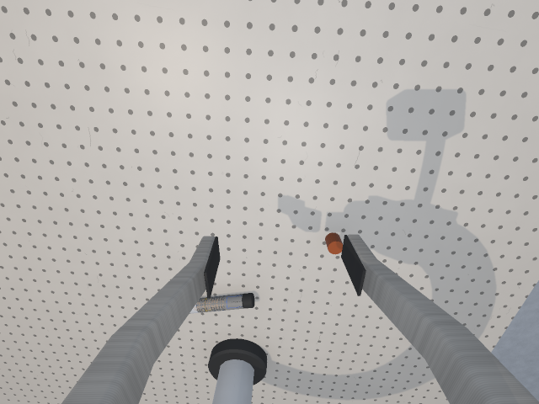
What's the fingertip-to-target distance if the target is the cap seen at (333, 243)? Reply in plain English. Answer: The gap from the gripper tips to the cap seen at (333, 243) is around 0.125 m.
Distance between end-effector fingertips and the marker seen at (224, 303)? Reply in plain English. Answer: The straight-line distance between the gripper tips and the marker seen at (224, 303) is 0.197 m.
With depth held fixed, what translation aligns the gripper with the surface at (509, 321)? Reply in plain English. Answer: To center the surface at (509, 321) on the tool axis, the gripper moves 0.321 m to the right and 0.193 m down.
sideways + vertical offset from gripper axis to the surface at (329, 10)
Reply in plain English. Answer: Relative to where the gripper currently aims, the surface at (329, 10) lies 0.044 m to the right and 0.155 m up.
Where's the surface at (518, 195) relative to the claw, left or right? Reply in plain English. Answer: The surface at (518, 195) lies to the gripper's right.
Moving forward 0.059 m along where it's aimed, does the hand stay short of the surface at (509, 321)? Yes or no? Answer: yes
